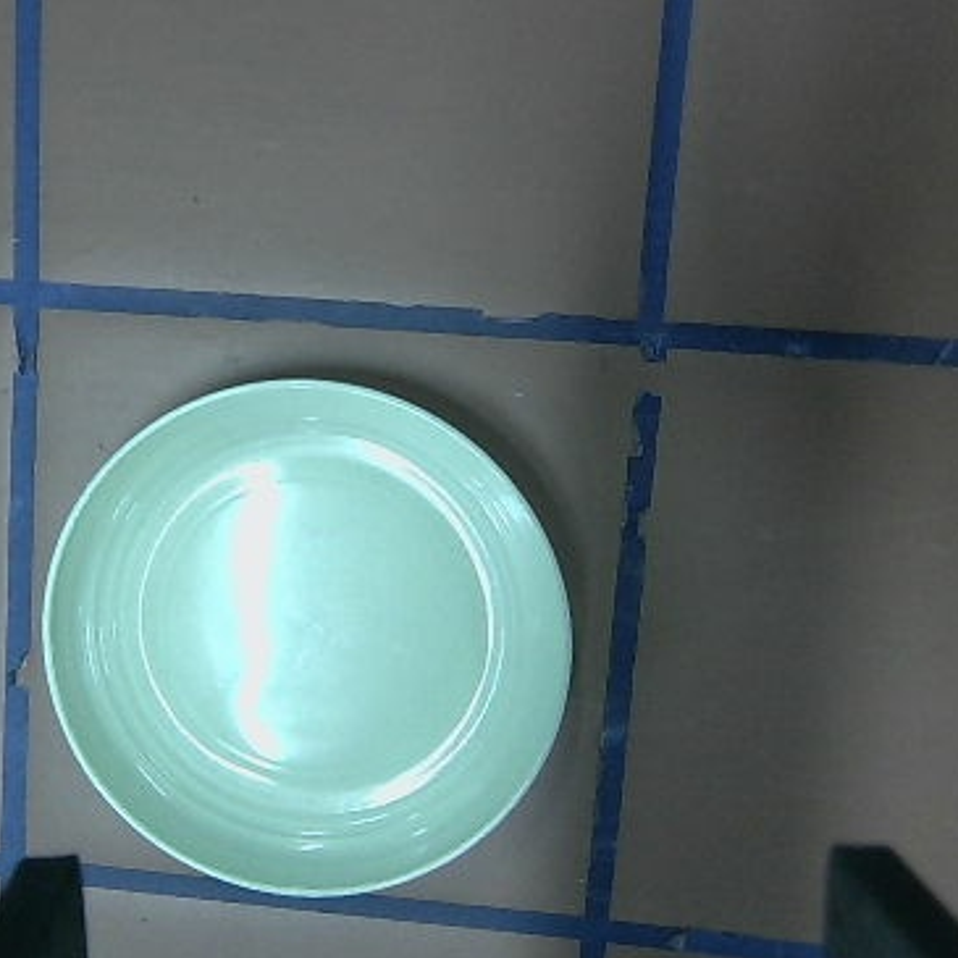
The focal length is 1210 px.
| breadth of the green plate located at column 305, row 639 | 0.205m |
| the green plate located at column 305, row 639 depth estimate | 0.482m |
